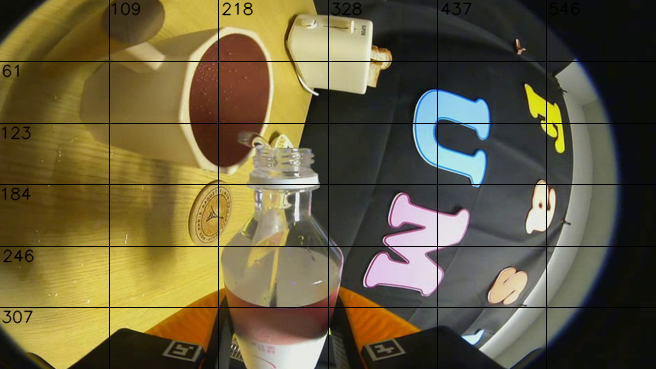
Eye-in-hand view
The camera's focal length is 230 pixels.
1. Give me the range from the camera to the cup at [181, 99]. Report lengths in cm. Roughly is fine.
5 centimetres
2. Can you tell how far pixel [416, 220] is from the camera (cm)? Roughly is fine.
66 centimetres
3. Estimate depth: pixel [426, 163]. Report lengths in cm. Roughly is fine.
66 centimetres
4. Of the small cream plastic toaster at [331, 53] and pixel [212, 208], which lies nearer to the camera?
pixel [212, 208]
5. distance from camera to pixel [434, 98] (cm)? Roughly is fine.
66 centimetres
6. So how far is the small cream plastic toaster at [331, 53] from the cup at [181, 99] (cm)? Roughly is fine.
38 centimetres
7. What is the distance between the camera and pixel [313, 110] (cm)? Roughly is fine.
67 centimetres
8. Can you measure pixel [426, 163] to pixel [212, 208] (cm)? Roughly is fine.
61 centimetres
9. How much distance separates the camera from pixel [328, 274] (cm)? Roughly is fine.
9 centimetres
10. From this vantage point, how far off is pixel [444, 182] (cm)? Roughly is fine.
66 centimetres
